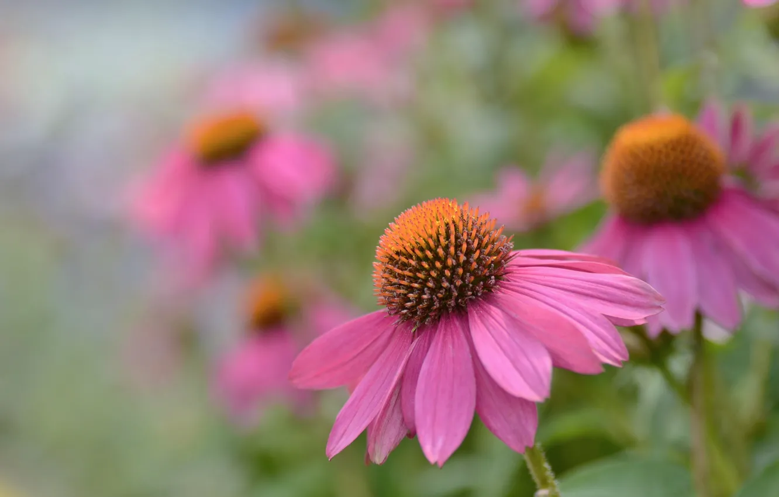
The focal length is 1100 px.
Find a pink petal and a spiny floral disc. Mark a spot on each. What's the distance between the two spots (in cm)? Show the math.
Pink petal: at (593, 290), depth ≈ 25.1 cm
Spiny floral disc: at (438, 259), depth ≈ 27.6 cm
Difference across the image ≈ 3.5 cm
Depth difference = 27.6 - 25.1 = 2.5 cm
Straight-line distance = √(difference across the image² + depth difference²) = √(3.5² + 2.5²) = 4.3 cm
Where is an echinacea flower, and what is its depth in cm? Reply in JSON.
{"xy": [467, 332], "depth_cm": 25.6}
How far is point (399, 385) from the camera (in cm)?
25.2
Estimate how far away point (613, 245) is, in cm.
31.7
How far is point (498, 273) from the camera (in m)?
0.27
